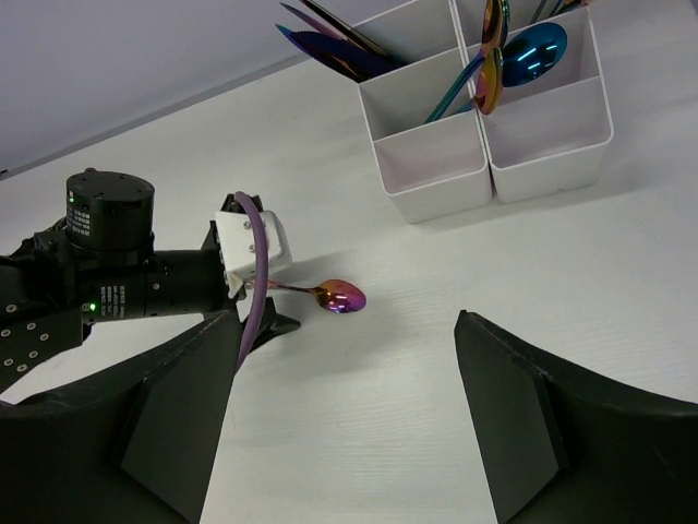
[request] Checking: how far is the spot at x=156, y=131 from my camera right now? I need it in centimeters. Round it.
[reply] ~67 cm
[request] Depth to the spot at x=279, y=485, please. I need it in centimeters. Round it.
[reply] ~42 cm
[request] From where this photo was taken, how far away is the spot at x=420, y=456? I need it in centimeters. Round it.
[reply] ~38 cm
[request] Compute the depth of the spot at x=175, y=489 in camera coordinates. I need it in centimeters. Round it.
[reply] ~10 cm
[request] From this vantage point, how far off is the spot at x=669, y=289? I need it in centimeters. Round it.
[reply] ~34 cm
[request] Say which is more distant from the camera: the spot at x=353, y=500 or the spot at x=148, y=373.
[reply] The spot at x=353, y=500
